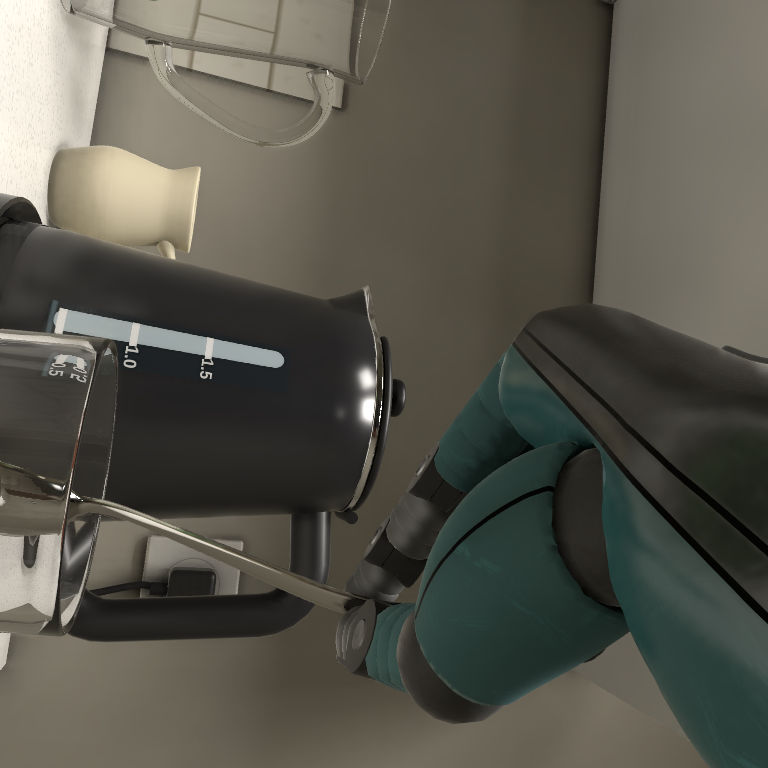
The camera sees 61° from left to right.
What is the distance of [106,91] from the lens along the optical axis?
1.964 ft

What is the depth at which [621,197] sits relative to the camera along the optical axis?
2.328ft

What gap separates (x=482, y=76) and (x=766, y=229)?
1.166 feet

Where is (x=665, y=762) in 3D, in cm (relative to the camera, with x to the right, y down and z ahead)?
(31.6, 42.4, 72.5)

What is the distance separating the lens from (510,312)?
708 millimetres

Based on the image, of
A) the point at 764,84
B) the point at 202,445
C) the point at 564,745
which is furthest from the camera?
the point at 564,745

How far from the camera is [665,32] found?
2.213 feet

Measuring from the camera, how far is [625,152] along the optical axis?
714 mm

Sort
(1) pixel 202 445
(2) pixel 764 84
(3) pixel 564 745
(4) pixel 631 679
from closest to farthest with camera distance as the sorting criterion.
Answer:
(1) pixel 202 445
(2) pixel 764 84
(4) pixel 631 679
(3) pixel 564 745

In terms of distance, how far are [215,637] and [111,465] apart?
0.122 meters

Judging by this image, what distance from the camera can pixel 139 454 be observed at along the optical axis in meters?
0.299

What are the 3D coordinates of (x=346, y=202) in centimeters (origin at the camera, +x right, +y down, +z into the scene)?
(-3.8, -18.5, 66.1)

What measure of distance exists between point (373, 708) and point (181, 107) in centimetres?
60.9

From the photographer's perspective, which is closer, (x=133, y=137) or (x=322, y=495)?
(x=322, y=495)

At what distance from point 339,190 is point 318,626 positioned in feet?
1.418

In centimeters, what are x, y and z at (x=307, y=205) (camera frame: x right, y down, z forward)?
(-7.7, -17.9, 64.8)

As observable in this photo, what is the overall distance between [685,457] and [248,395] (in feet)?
0.857

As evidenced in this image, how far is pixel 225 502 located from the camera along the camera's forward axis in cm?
33.4

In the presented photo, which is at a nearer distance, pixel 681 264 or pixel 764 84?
pixel 764 84

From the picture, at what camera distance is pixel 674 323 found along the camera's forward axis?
605 millimetres

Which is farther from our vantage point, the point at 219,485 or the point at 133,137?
the point at 133,137

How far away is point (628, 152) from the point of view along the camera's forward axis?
2.324ft
